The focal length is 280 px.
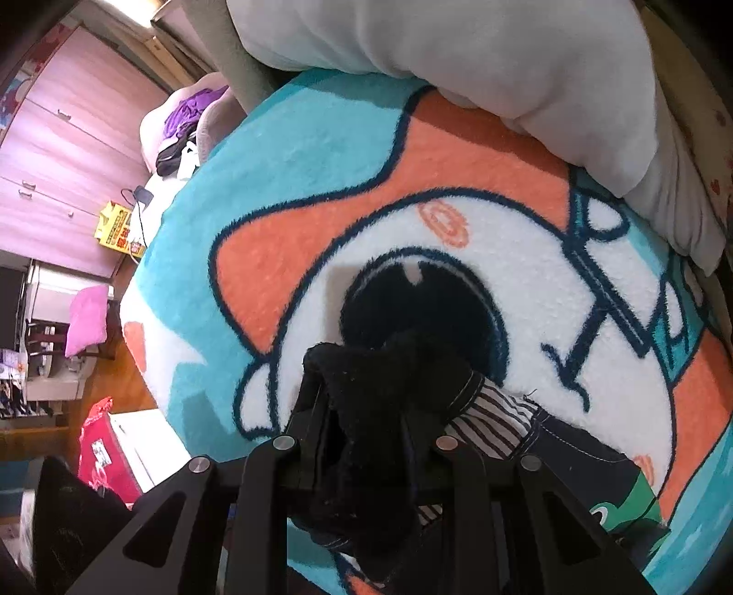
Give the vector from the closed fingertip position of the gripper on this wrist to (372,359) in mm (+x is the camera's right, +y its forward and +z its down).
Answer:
(4, -13, -17)

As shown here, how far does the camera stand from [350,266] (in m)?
0.166

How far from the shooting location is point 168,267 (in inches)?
8.08

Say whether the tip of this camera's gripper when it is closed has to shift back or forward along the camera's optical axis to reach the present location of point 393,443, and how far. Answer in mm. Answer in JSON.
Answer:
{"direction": "back", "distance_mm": 43}

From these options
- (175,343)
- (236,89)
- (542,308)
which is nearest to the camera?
(542,308)

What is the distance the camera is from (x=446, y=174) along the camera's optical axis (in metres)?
0.159

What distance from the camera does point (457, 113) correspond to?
16.2 cm

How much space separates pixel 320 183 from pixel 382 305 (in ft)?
0.313

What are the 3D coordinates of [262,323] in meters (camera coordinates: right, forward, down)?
(-0.064, 0.175, 0.007)

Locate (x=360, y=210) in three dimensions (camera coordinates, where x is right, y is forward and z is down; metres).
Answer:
(-0.001, 0.169, -0.064)

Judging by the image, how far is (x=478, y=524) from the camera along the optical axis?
4.5 cm

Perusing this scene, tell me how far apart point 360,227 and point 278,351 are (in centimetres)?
9.2

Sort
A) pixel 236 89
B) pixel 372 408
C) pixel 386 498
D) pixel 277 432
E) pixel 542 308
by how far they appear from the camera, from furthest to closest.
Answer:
pixel 236 89
pixel 277 432
pixel 542 308
pixel 372 408
pixel 386 498

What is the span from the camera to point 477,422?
0.123 m

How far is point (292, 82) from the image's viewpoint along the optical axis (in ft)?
0.665

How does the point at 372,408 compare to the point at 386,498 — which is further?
the point at 372,408

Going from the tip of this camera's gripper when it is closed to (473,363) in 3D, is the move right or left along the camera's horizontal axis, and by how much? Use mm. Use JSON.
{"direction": "right", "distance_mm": 61}

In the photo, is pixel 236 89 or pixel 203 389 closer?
pixel 203 389

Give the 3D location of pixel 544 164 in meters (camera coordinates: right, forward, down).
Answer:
(0.125, 0.141, -0.101)

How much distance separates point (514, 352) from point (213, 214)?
0.236 metres

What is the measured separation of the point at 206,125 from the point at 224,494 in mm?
693

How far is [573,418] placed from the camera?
0.123m

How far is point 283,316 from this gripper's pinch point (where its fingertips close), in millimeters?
74

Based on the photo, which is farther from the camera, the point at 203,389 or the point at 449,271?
the point at 203,389

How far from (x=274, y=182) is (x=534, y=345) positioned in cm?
20.5

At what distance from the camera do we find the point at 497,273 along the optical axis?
146 mm

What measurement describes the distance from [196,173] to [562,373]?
13.01 inches
